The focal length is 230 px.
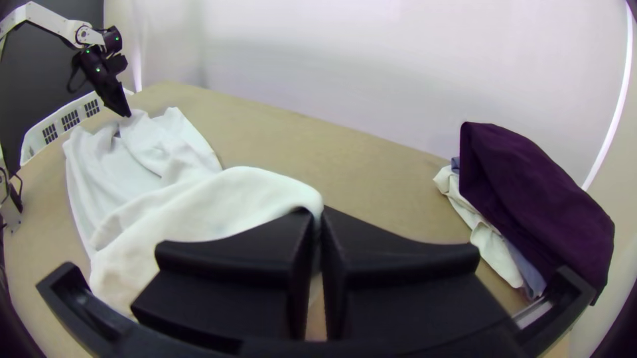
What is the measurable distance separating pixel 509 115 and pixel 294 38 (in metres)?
0.561

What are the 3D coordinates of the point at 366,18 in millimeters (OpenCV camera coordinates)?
(105, -297, 436)

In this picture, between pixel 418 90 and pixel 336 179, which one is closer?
pixel 336 179

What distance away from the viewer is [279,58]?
57.0 centimetres

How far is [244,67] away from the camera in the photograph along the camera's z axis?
0.628 meters

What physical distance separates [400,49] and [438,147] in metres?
0.250

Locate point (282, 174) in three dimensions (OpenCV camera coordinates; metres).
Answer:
(-0.055, 0.033, 0.339)

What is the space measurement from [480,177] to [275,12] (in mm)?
577

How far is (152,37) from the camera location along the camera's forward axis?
70.5cm

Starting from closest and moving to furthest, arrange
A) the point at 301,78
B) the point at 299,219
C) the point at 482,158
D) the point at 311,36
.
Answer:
the point at 299,219
the point at 482,158
the point at 311,36
the point at 301,78

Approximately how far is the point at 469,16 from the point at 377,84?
27.6cm

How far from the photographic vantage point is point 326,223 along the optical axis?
7.4cm

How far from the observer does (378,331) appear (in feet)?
0.090

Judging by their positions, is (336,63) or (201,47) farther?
(201,47)

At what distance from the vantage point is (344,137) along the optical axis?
448 millimetres

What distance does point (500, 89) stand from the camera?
1.224 feet

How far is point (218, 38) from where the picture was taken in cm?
61.5

